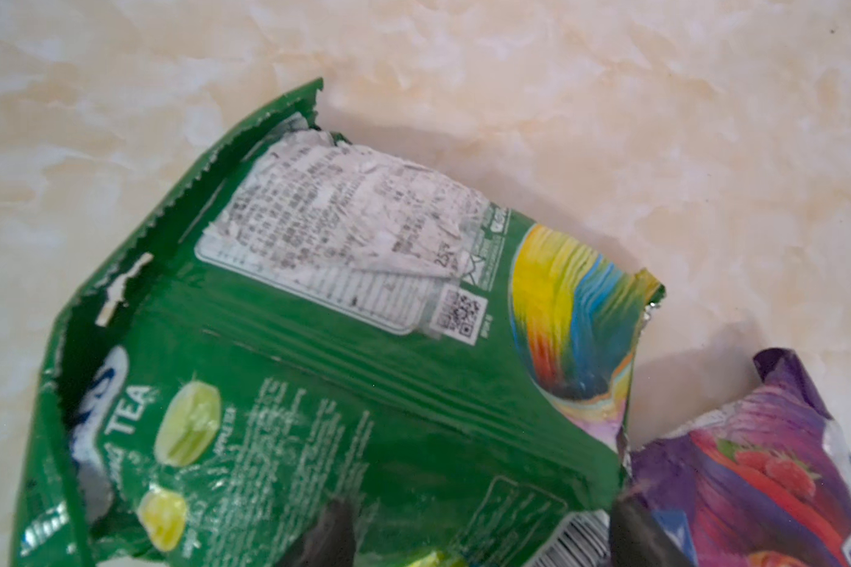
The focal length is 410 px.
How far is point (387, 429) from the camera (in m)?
0.091
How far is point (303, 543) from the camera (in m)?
0.080
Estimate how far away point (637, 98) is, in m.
0.176
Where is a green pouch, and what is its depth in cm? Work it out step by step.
Pixel: (338, 329)
Edges: (58, 318), (623, 420)
Size in pixels = sqrt((623 - 58)^2 + (420 - 318)^2) = 574 px
Actual size ≈ 13.6 cm
Distance = focal length * actual size / size in pixels = 410 * 13.6 / 574 = 9.7 cm
